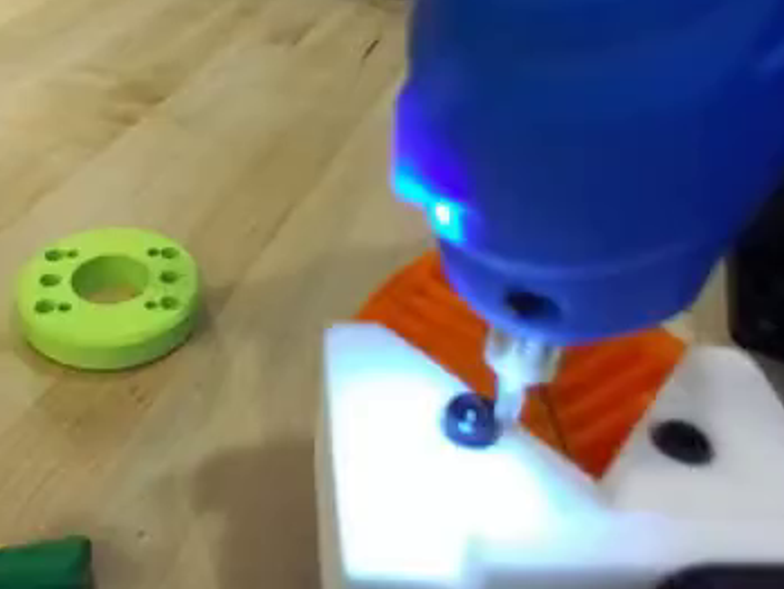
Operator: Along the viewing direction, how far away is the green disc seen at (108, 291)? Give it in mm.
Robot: 415 mm.
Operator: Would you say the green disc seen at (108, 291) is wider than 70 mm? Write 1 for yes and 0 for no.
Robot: 1
